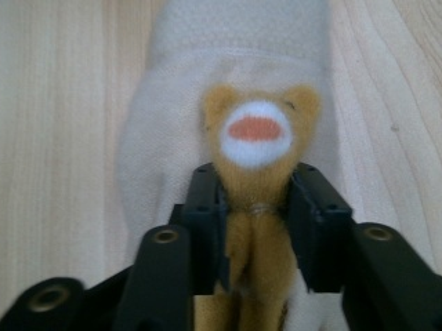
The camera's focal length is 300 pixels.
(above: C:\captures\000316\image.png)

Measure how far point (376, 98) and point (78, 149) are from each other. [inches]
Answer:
6.2 in
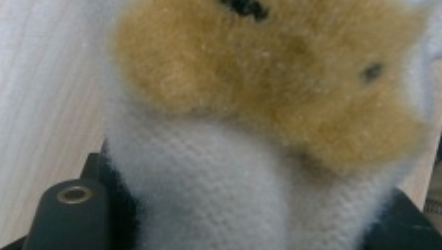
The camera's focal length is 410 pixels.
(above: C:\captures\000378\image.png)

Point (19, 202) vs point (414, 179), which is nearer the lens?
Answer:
Point (19, 202)
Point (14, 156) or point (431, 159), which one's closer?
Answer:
Point (14, 156)
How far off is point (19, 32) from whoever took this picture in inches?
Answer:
7.4 in
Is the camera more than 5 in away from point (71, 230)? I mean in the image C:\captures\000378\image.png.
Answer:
No
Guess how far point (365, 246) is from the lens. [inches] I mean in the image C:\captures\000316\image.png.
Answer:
2.5 in
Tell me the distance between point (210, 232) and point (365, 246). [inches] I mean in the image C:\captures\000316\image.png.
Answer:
1.4 in
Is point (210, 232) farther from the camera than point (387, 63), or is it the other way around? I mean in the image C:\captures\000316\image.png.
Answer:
Point (387, 63)
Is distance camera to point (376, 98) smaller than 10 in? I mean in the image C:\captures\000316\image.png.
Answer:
Yes
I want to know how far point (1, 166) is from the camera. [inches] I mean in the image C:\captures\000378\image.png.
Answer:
6.7 in
